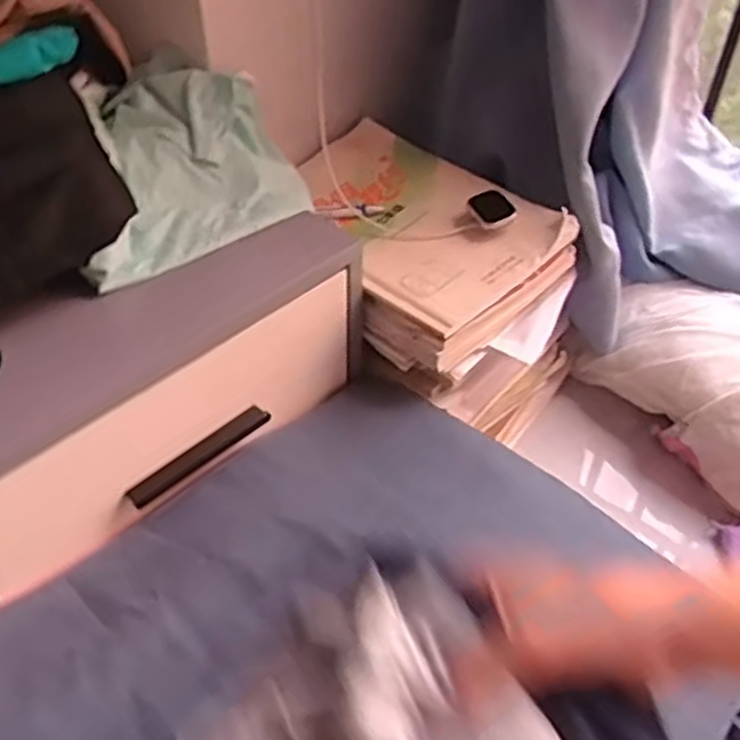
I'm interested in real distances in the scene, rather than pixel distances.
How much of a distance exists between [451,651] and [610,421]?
576 mm

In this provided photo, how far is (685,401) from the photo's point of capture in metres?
0.808

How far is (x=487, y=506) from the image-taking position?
614mm

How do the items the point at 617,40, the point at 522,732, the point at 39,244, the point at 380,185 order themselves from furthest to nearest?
1. the point at 380,185
2. the point at 617,40
3. the point at 39,244
4. the point at 522,732

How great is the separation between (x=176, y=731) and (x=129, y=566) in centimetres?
13.7

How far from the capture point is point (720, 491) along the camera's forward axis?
30.81 inches

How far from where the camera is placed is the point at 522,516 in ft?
2.003

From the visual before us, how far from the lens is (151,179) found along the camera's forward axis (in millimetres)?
691

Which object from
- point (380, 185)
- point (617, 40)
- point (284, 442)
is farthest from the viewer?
point (380, 185)

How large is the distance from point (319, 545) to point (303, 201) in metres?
0.335

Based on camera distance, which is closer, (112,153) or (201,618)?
(201,618)

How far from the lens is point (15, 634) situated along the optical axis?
524 mm

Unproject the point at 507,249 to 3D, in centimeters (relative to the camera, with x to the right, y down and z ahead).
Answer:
(13.5, -11.8, 76.7)

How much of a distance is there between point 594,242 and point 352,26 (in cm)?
41.0

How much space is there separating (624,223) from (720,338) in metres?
0.178

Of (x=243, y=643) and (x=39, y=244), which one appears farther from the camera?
(x=39, y=244)

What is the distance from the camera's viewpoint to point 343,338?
735 millimetres

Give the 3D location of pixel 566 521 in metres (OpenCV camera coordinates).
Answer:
(0.159, 0.123, 0.626)

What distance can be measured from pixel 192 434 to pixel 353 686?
0.429 metres

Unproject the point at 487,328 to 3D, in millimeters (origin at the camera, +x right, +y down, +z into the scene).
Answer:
(111, -39, 738)

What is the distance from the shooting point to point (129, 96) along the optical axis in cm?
73.6

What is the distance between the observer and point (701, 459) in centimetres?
79.3

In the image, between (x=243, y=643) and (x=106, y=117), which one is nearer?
(x=243, y=643)
